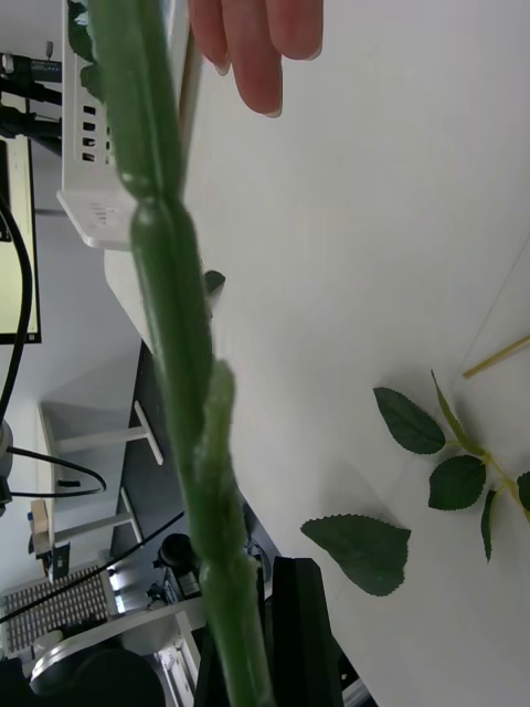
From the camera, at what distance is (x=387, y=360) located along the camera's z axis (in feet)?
1.117

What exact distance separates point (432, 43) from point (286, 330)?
25.9 cm

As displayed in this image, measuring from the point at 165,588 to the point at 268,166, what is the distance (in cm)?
302.2

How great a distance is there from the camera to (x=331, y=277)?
38.4 centimetres

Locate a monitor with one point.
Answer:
[30, 304]

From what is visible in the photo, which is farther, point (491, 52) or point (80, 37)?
point (80, 37)

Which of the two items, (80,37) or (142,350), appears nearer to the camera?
(80,37)

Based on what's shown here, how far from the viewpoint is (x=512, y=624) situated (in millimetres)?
273

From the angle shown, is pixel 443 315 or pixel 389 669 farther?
pixel 389 669

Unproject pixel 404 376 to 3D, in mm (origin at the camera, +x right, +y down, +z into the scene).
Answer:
(110, 16, 327)

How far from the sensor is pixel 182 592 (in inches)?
104.53

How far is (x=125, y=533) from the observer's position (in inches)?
164.25

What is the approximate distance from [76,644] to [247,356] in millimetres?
364

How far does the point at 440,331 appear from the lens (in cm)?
29.9

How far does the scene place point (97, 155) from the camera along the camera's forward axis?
0.781 m

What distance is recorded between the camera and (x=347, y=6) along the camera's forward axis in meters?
0.342

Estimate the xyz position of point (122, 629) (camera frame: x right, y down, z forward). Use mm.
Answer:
(-156, 310, 486)

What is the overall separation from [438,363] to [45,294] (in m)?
2.572
